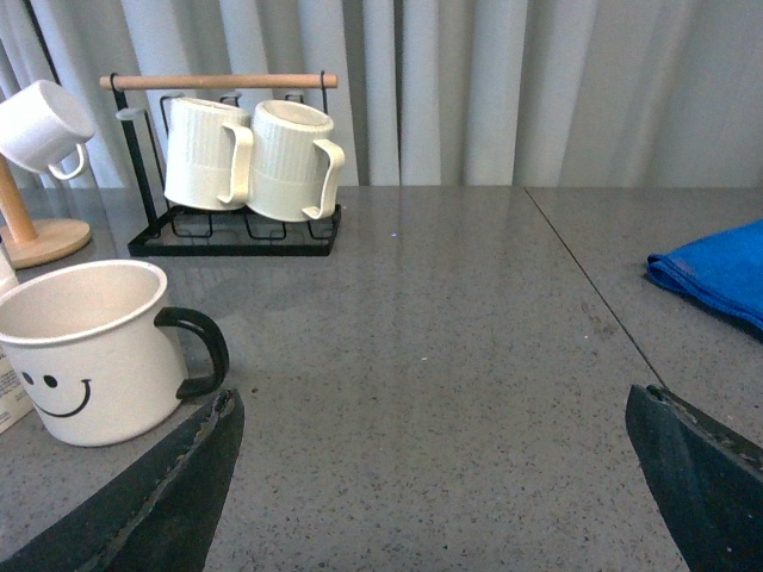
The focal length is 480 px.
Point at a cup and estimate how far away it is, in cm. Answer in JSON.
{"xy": [90, 352], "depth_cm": 25.2}
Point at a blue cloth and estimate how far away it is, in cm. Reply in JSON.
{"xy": [715, 273], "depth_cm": 42.4}
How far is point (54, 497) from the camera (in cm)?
26.1
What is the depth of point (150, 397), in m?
0.288
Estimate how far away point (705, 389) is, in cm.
33.1
